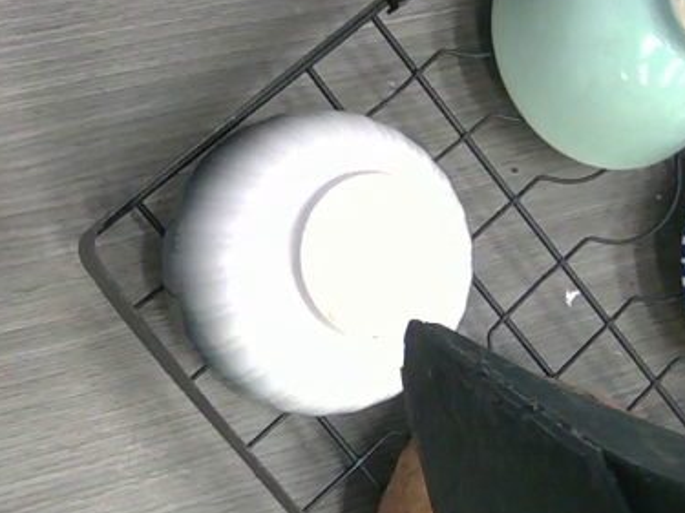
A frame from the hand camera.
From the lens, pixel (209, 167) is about 27.9cm away.
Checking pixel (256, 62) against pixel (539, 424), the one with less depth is pixel (539, 424).
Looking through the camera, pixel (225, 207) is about 26.4cm away.
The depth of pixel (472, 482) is 12.0cm.
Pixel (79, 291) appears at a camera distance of 31.2cm.
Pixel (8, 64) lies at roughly 30.2cm from the camera.
